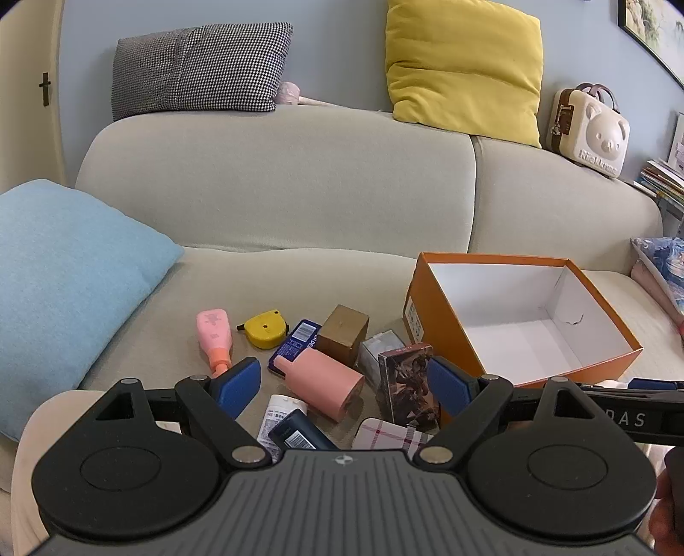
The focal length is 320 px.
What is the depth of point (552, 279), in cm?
47.4
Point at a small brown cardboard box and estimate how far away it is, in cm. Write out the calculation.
Pixel: (343, 332)
Opposite edges: (323, 326), (361, 342)
Apparent size = √((361 − 323)² + (342 − 326)²) = 41 px
Physical size ≈ 4.9 cm
Depth = focal length × physical size ÷ apparent size = 320 × 4.9 ÷ 41 = 38.2 cm
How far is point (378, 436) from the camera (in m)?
0.30
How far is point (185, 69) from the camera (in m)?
0.46
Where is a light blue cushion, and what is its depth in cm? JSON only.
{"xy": [79, 265], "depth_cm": 34.0}
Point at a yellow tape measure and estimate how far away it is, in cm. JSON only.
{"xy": [267, 329], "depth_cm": 40.1}
